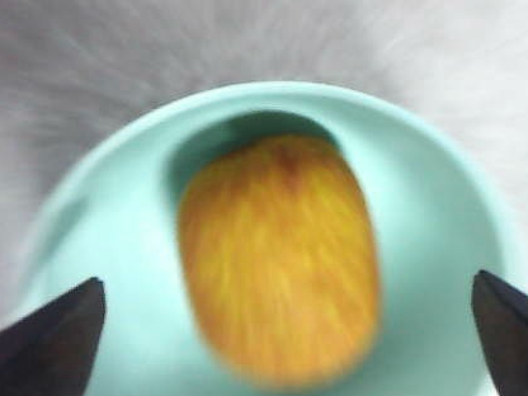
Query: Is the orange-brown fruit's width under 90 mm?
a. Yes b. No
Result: a
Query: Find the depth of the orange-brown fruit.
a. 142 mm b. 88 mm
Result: a
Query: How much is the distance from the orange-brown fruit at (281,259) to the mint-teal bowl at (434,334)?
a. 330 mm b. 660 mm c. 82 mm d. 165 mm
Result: c
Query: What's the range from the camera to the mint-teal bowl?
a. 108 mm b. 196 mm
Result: b
